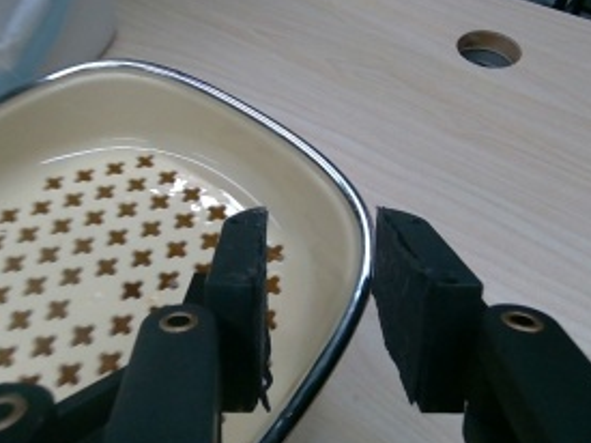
Check whether the distance from the camera to the point at (452, 213) exceeds 60 cm. Yes or no?
no
Which sits in front relative to the camera, the point at (9, 115) or the point at (445, 302)?
the point at (445, 302)
Which would the camera see as farther away: the point at (525, 16) or the point at (97, 398)?
the point at (525, 16)
How far apart are the point at (452, 213) and the point at (445, 302) in real space, point to point? In centimeters, please.
about 21.9 cm
What's the distance from my viewpoint to the point at (308, 1)? In centimeters, please.
about 41.5 cm
What's the distance to the point at (314, 16) from the camera position? In centimeters, please.
about 40.2 cm
Could you work out the distance between the point at (525, 16) and the point at (97, 398)? In centimeters, please.
about 44.9 cm
